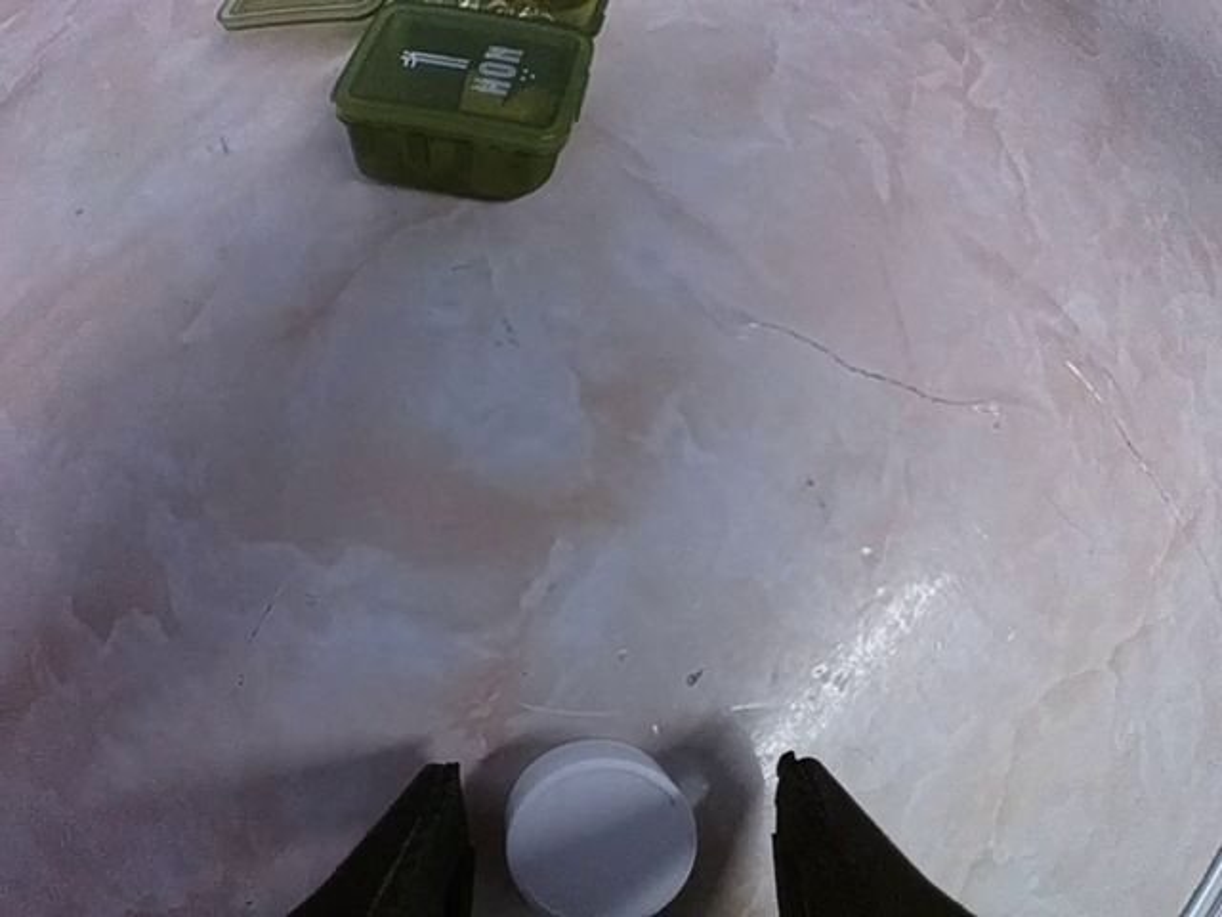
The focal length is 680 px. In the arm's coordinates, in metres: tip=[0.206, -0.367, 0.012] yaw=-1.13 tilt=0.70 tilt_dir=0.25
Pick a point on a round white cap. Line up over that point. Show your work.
Round white cap: pixel (602, 831)
Spot straight below the gripper: (621, 793)
Gap right in the image ≈ -0.004 m
Gap up in the image ≈ -0.003 m
Image right, in the arm's axes = (cos(yaw), sin(yaw)) = (cos(-1.13), sin(-1.13)) = (0.427, -0.904)
Image up, in the arm's axes = (-sin(yaw), cos(yaw)) = (0.904, 0.427)
Move = gap right × image right + gap up × image up = -0.004 × (0.427, -0.904) + (-0.003) × (0.904, 0.427) = (-0.004, 0.002) m
Target = tip + move = (0.206, -0.367) + (-0.004, 0.002) = (0.202, -0.365) m
Distance to move = √((-0.004)² + 0.002²) = 0.004 m
Lined up before moving (within 0.02 m)? 0.004 < 0.02, so yes
